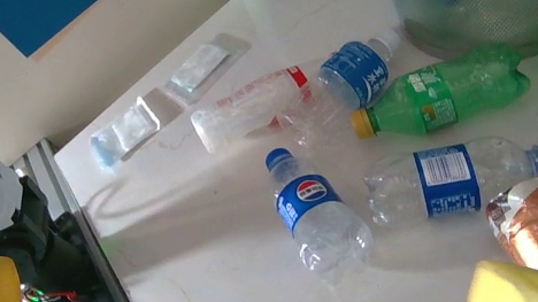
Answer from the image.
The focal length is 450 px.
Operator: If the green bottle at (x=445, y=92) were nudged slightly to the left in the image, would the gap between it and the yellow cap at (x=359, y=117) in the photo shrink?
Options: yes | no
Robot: yes
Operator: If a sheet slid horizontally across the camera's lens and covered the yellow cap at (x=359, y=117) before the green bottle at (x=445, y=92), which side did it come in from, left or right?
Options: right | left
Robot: left
